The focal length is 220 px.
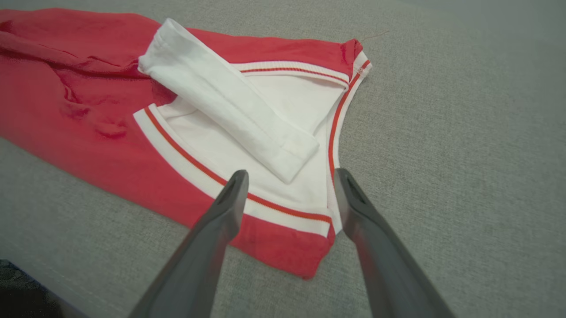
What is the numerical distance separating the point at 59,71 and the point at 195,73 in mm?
148

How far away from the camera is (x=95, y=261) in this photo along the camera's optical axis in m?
0.130

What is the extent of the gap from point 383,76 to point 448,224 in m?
0.135

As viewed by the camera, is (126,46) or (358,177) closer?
(358,177)

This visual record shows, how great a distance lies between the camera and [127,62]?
18.2 centimetres

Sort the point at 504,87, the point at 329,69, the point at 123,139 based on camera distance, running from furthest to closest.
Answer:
1. the point at 504,87
2. the point at 329,69
3. the point at 123,139

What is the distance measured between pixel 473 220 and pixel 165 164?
0.207 meters

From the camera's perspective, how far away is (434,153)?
0.163 m

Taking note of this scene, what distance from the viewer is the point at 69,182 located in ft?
0.500

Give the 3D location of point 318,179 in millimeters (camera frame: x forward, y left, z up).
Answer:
(144, -24, -14)

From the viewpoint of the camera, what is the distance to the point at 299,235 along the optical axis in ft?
0.411

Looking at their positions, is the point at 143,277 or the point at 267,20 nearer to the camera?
the point at 143,277

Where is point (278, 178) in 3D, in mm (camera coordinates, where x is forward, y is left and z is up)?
(144, 2, -13)

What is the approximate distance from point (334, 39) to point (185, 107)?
0.168 metres

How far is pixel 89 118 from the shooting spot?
0.159 m

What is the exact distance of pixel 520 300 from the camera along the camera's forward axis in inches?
4.76

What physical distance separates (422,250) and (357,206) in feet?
0.285

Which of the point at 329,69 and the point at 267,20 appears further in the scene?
the point at 267,20

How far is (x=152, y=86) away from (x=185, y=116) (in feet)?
0.165

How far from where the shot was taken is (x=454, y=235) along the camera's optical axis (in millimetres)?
137

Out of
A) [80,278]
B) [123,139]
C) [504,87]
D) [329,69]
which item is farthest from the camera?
[504,87]

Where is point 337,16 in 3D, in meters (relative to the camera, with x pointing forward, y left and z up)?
(0.257, -0.066, 0.170)

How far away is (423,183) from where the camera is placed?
0.152m
